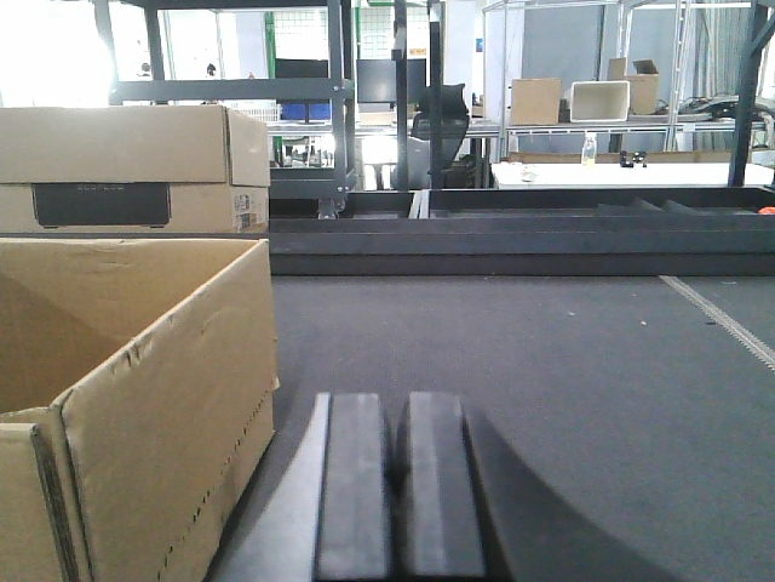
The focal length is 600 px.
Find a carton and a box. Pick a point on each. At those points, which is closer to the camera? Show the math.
Carton: pixel (109, 169), depth ≈ 110.0 cm
Box: pixel (138, 372), depth ≈ 31.2 cm
Depths: 31.2 < 110.0
Answer: box
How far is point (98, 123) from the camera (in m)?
1.08
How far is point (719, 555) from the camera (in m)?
0.43
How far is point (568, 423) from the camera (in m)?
0.60
